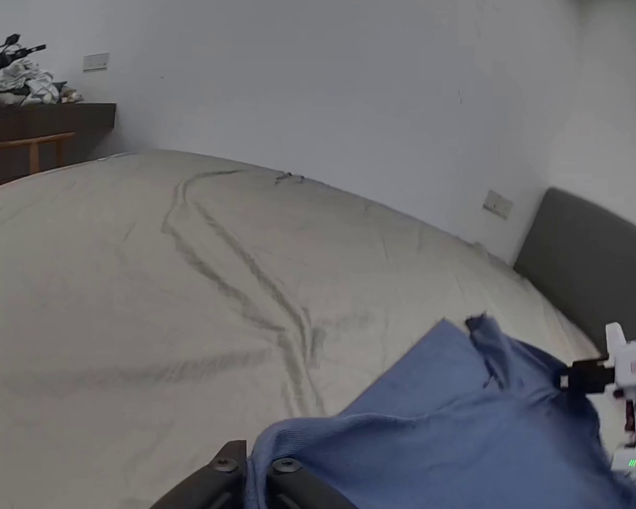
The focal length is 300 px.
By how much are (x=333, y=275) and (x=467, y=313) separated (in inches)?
12.01

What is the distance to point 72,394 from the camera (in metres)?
0.15

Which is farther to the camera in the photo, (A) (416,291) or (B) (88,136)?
(B) (88,136)

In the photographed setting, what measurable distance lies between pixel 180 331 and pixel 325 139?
1221mm

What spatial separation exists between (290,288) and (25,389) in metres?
0.34

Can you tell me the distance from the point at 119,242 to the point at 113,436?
326 mm

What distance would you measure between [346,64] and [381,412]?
4.479ft

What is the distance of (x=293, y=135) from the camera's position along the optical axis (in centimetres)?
130.2

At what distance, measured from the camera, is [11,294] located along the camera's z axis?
206mm

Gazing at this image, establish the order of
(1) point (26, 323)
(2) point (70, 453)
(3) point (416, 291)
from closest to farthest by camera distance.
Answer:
(2) point (70, 453), (1) point (26, 323), (3) point (416, 291)

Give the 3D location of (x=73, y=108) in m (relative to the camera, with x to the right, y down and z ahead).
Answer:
(-0.992, -0.713, 0.899)

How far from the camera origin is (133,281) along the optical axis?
0.31 metres

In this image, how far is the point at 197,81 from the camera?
3.899 ft

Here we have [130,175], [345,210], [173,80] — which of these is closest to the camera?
[130,175]

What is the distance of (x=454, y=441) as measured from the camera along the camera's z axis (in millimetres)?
226

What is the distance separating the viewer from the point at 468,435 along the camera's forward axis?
0.772 feet

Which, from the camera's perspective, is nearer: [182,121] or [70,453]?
[70,453]

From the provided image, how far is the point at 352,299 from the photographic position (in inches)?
17.44

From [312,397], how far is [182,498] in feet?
0.68

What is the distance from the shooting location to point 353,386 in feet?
0.91

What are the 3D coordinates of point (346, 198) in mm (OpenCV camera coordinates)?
(120, -229, 1216)

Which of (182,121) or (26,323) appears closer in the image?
(26,323)

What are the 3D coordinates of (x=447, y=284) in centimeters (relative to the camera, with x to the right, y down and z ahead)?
(31.5, 6.0, 68.2)
